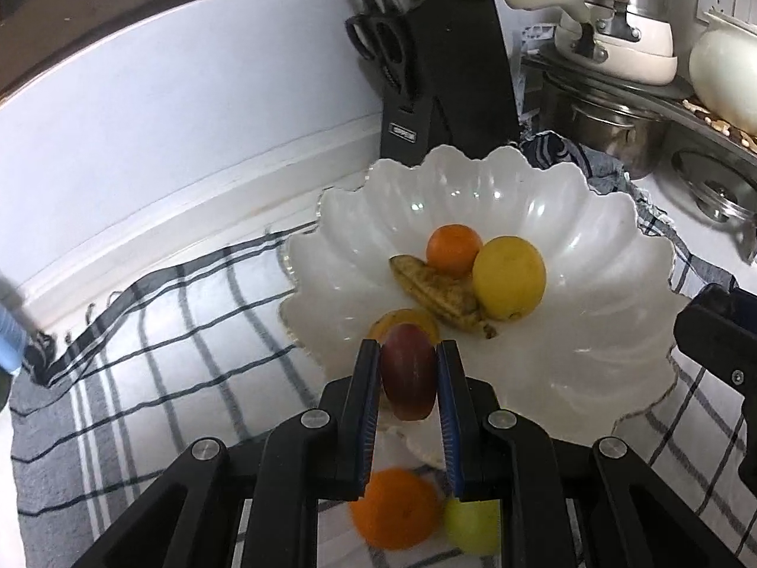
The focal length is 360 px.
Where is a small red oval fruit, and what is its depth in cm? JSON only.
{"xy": [406, 354], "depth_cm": 11.1}
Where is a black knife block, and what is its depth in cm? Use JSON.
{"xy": [463, 106], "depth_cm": 34.1}
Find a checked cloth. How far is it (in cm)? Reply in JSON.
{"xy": [193, 354], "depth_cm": 26.0}
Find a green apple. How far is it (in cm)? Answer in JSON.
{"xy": [472, 525], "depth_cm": 14.2}
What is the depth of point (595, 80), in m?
0.353
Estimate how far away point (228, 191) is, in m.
0.361
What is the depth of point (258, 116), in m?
0.349
